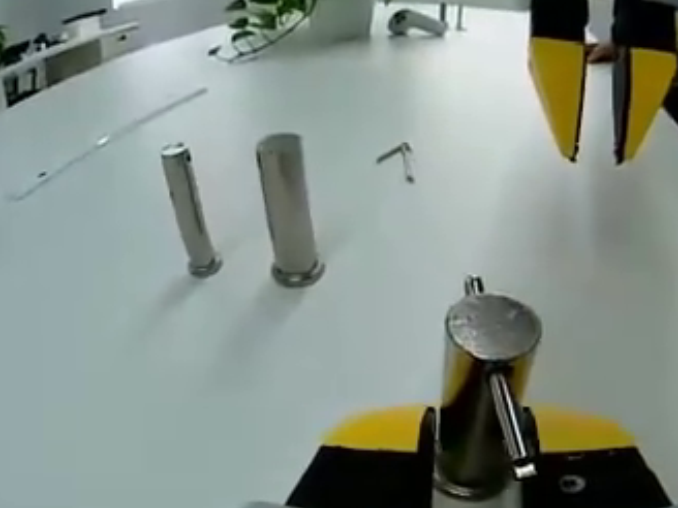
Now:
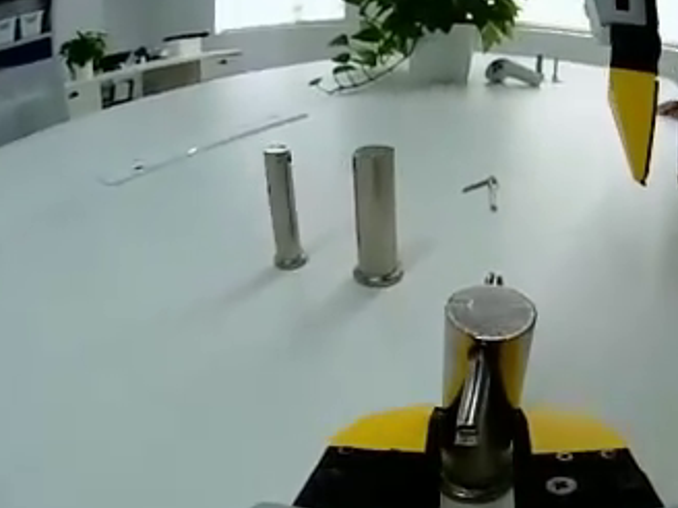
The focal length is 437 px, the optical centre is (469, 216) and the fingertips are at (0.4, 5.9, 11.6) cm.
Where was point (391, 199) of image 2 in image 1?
[303, 189]
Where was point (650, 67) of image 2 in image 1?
[577, 35]
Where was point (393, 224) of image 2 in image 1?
[307, 216]
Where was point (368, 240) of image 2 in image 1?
[283, 237]
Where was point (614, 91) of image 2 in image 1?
[537, 64]
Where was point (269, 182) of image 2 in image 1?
[171, 187]
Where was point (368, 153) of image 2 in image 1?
[274, 146]
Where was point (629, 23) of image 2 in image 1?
out of view
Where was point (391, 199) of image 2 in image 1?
[303, 190]
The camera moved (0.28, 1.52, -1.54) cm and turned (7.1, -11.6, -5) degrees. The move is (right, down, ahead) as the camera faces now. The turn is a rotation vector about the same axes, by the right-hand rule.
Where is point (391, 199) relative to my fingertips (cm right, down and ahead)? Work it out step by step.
Match in image 1: (303, 189)
Lens distortion: small
With the camera's turn undone = (303, 189) rotated by (-7.1, 11.6, 5) degrees = (399, 233)
Parallax in y = 233 - 199 = 34 px
Pixels from centre = 233 - 216 = 17 px
Depth = (focal length · move down - pixels from centre · move ahead) / parallax = (437 · 1.52 - 17 · (-1.54)) / 34 = (664.24 - (-26.18)) / 34 = 690.42 / 34 = 20.3 cm
Right of the camera = (x - centre x) · depth / focal length = (391 - 469) · 20.3 / 437 = -3.6 cm
Down from the camera = (y - centre y) · depth / focal length = (199 - 216) · 20.3 / 437 = -0.8 cm
From the fingertips = (right, down, depth) - fingertips = (-3.6, -0.8, 20.3) - (0.4, 5.9, 11.6) = (-4.0, -6.7, 8.7) cm
Would the fingertips close on that exact spot? no
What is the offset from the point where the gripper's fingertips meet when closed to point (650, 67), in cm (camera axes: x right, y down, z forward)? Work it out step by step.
Match in image 1: (577, 35)
Lens distortion: too large to triangulate
Depth by eye ≈ 16.9 cm
Right of the camera ≈ 7.7 cm
Down from the camera ≈ -6.4 cm
From the fingertips = (right, down, depth) - fingertips = (7.7, -6.4, 16.9) - (0.4, 5.9, 11.6) = (7.3, -12.3, 5.3) cm
Would the fingertips close on that exact spot? no
